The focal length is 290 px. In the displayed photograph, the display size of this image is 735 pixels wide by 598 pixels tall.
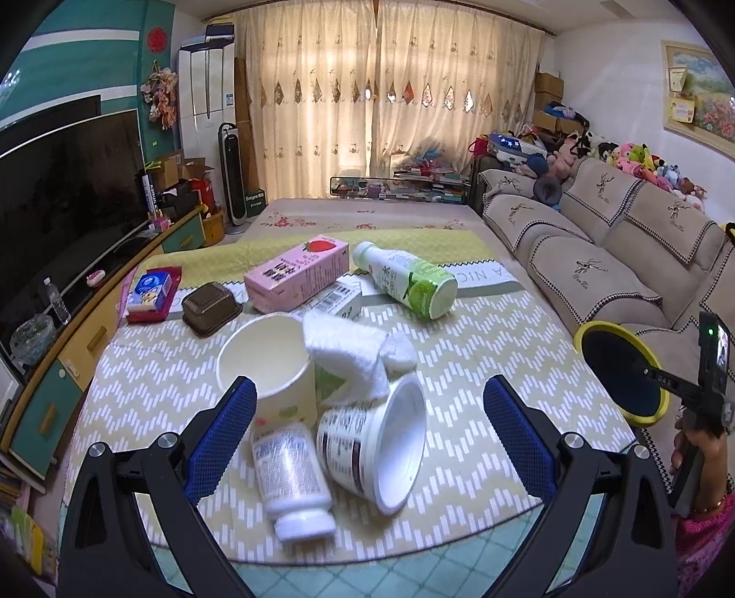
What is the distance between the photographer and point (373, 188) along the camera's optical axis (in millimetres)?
2421

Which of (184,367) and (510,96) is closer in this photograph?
(184,367)

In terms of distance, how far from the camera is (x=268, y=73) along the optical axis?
196.5 cm

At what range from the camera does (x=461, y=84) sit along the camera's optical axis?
2.057 m

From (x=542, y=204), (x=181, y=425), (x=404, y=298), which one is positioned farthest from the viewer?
(x=542, y=204)

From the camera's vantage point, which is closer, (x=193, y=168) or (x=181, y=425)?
(x=181, y=425)

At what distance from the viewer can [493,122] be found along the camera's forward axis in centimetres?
225.0

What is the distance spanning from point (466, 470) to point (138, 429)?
302 millimetres

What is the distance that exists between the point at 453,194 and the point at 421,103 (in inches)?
38.17

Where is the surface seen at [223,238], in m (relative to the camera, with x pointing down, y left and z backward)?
(-0.490, 1.166, -2.078)

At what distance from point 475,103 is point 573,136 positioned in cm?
99.9

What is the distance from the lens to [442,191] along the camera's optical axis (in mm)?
2403

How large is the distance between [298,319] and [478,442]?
0.181m

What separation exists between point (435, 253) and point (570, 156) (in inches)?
88.76

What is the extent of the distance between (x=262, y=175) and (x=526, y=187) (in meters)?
2.413

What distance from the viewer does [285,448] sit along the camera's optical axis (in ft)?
0.538

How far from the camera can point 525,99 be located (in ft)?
6.590

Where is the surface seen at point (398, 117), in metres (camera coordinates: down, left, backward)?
(-1.752, -0.303, -2.358)

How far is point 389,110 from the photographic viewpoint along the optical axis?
2324 millimetres

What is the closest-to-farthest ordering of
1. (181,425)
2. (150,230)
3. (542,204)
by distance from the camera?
(181,425) < (150,230) < (542,204)

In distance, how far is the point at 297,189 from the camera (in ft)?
8.812

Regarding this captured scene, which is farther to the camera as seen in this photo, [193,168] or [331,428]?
[193,168]

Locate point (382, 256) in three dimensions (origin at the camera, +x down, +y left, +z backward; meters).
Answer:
(-0.053, -0.019, -0.361)
